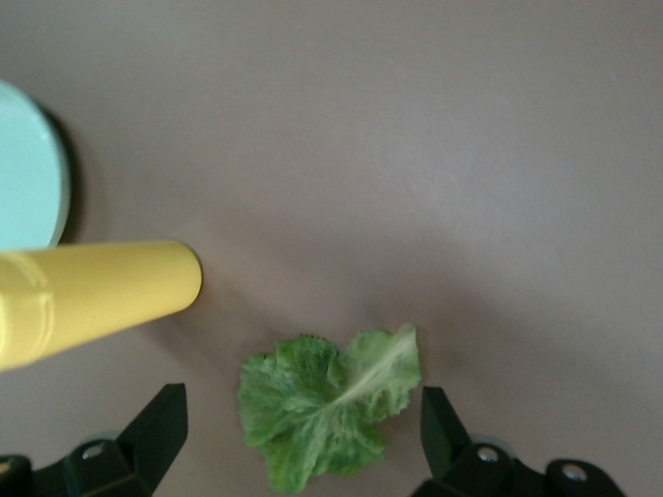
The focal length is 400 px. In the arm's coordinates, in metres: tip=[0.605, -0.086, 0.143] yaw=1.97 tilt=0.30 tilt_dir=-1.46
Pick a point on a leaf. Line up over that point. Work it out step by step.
Leaf: at (329, 403)
Where the gripper would land: (372, 322)
Offset right in the picture ≈ -0.030 m
Offset up in the picture ≈ -0.060 m
Picture right, in the arm's axes = (cos(yaw), sin(yaw)) = (cos(1.97), sin(1.97)) = (-0.389, 0.921)
Picture up, in the arm's axes = (-sin(yaw), cos(yaw)) = (-0.921, -0.389)
Move = offset right · picture right + offset up · picture up = -0.030 · (-0.389, 0.921) + (-0.060) · (-0.921, -0.389) = (0.067, -0.004) m
New position = tip + move = (0.605, -0.086) + (0.067, -0.004) = (0.672, -0.090) m
Distance to move = √(0.067² + (-0.004)²) = 0.067 m
Lined up to begin with (within 0.02 m)? 0.067 ≥ 0.02, so no
